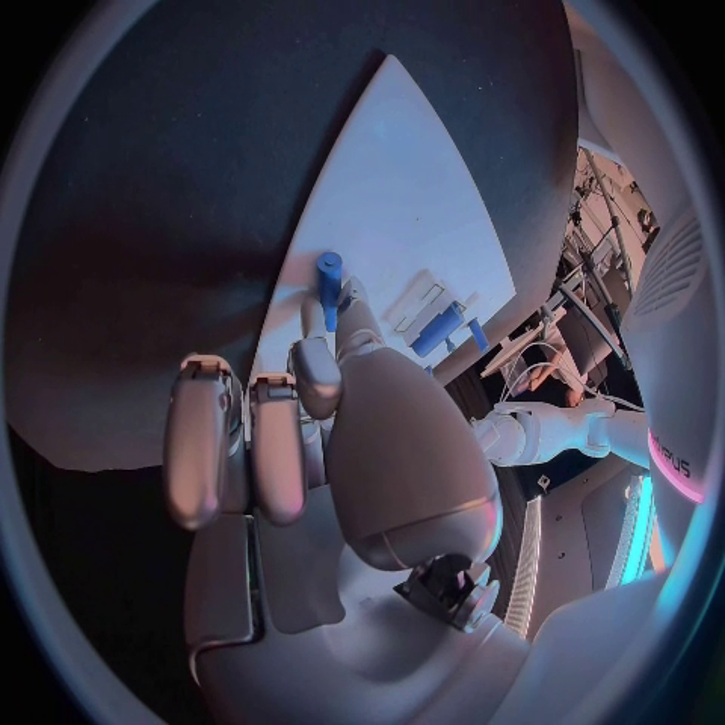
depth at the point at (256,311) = 12.4 cm
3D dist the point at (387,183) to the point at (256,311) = 10.2 cm
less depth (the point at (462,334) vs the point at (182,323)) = The point at (182,323)
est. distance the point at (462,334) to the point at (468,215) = 22.4 cm
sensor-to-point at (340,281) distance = 11.4 cm
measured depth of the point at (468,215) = 12.6 cm
